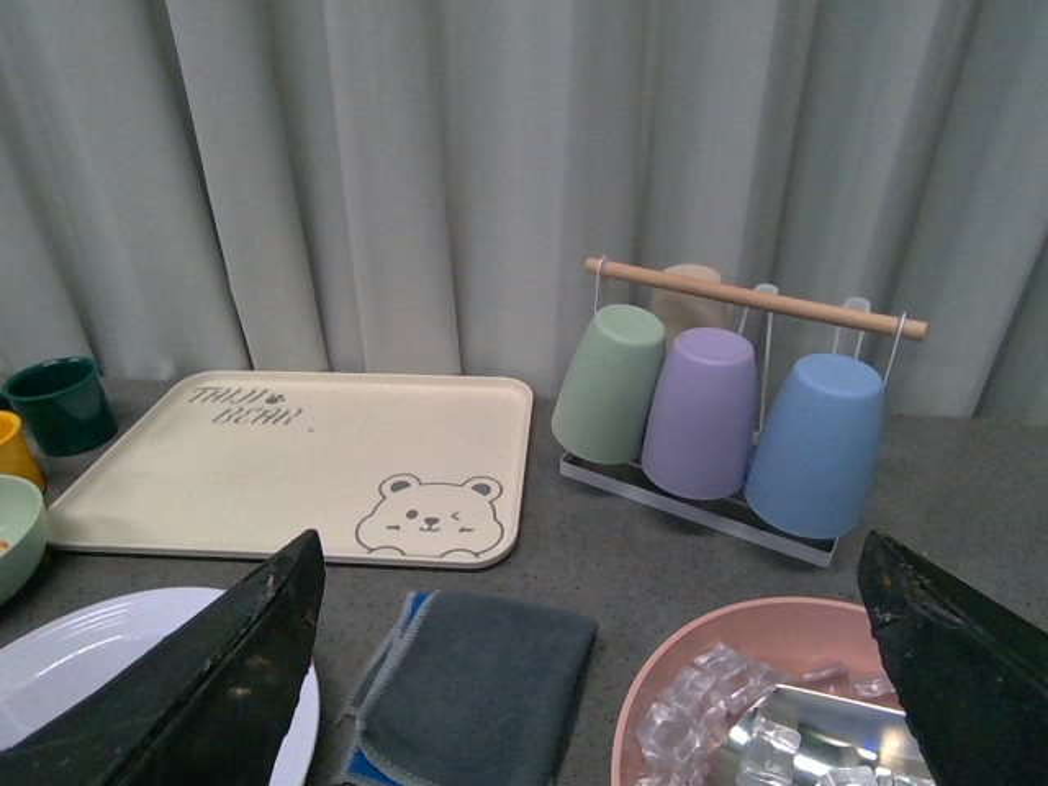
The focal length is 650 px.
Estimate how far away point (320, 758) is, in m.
0.355
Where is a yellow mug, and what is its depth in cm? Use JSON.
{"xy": [17, 459], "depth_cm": 53.5}
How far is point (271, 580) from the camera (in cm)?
8.4
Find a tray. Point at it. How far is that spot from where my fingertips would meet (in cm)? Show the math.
Where the fingertips would meet: pixel (576, 547), depth ≈ 10.0 cm
Tray: pixel (398, 465), depth ≈ 59.1 cm
Ahead = object depth − fingertip depth = 59.1 − 10.0 = 49.1 cm
Right of the fingertips ≈ -12.2 cm
Down from the fingertips ≈ 3.6 cm
Straight-line distance = √(ahead² + right² + down²) = √(49.1² + (-12.2)² + 3.6²) = 50.7 cm
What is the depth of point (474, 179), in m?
0.600
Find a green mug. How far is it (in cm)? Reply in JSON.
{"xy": [59, 402], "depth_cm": 58.9}
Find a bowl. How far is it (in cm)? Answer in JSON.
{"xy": [23, 514], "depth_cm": 48.7}
